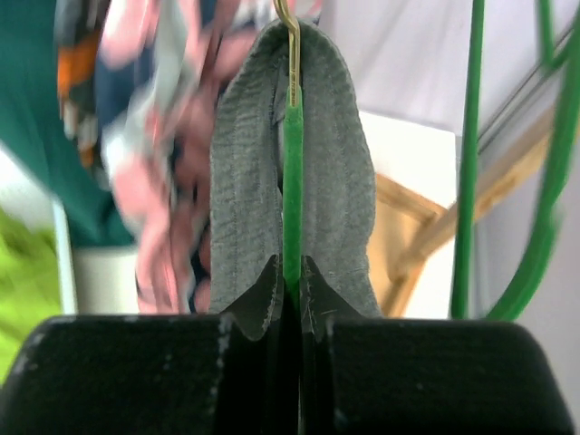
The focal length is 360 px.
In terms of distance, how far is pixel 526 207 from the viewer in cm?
57.8

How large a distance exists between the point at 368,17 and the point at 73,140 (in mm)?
484

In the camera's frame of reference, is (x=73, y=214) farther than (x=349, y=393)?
Yes

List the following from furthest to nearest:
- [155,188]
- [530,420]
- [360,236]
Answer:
[155,188]
[360,236]
[530,420]

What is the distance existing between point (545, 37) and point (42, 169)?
754 millimetres

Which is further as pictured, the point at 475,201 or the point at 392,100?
the point at 392,100

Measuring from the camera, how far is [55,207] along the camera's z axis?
443mm

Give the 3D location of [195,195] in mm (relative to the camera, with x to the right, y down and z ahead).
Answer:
(-101, -13, 329)

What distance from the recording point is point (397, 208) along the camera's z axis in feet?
2.03

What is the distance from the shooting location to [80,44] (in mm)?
216

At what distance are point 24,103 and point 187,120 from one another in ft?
0.55

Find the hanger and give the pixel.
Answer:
(292, 180)

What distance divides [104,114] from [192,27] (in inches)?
3.05

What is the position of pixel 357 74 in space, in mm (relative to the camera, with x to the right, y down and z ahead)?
(101, -251, 669)

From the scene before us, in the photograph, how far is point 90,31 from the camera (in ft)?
0.71

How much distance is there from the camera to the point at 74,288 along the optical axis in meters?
0.41

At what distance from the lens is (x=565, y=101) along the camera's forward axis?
272 millimetres

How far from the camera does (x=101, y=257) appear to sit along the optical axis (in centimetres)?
48.1
